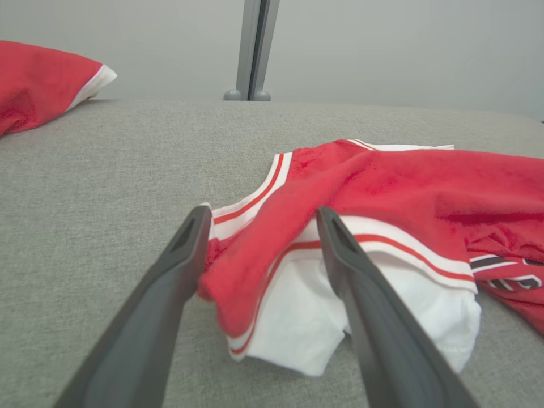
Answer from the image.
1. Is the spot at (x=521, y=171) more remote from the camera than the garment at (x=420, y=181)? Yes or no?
Yes
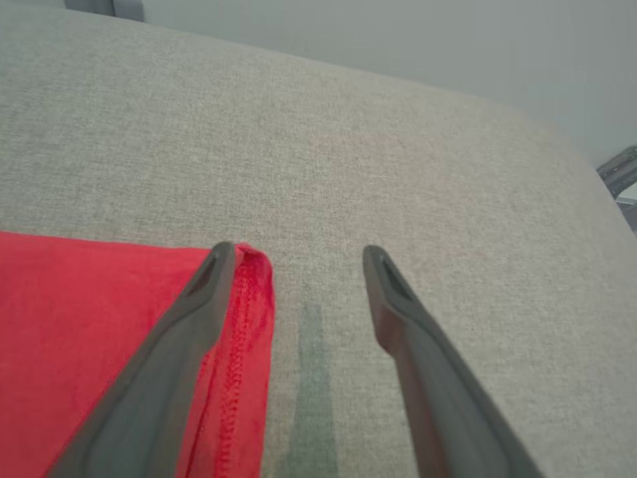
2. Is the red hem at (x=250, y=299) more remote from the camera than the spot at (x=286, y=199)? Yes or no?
No
